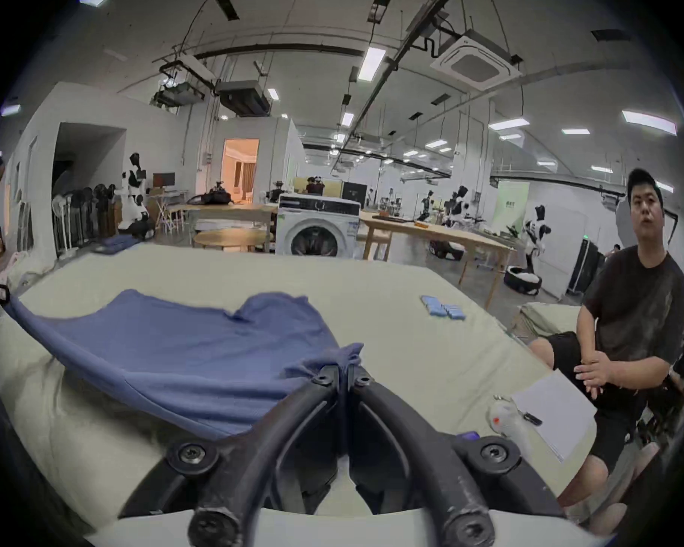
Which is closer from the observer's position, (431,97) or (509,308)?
(509,308)

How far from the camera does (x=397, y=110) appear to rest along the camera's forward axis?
7009 millimetres

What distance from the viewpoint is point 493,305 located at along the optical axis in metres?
2.240

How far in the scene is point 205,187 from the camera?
5190 millimetres

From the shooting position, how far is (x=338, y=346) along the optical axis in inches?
17.30

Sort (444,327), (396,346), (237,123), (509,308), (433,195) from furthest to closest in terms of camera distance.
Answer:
(433,195), (237,123), (509,308), (444,327), (396,346)

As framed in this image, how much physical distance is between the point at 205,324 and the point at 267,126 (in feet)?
21.889

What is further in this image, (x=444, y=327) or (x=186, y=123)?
(x=186, y=123)

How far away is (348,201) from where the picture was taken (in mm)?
1462

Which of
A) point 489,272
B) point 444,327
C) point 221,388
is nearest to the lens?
point 221,388

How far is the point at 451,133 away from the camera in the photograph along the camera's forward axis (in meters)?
6.026

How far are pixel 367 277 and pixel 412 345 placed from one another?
0.441 metres

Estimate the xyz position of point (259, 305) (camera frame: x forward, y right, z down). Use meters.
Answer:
(0.476, -0.195, 0.074)

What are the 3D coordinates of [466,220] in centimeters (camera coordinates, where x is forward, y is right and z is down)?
(371.1, 246.8, -104.8)

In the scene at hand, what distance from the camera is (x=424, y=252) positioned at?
188.24 inches

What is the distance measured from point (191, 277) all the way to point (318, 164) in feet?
27.912

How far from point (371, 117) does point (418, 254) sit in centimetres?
664.1

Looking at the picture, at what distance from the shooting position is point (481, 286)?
2878 mm

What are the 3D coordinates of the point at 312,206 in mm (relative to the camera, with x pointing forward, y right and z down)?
(1429, -202, -465)

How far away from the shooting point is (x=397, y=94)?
19.163 feet

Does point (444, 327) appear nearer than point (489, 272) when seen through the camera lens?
Yes

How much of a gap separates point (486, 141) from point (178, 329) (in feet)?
25.927

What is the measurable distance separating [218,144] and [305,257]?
257.14 inches
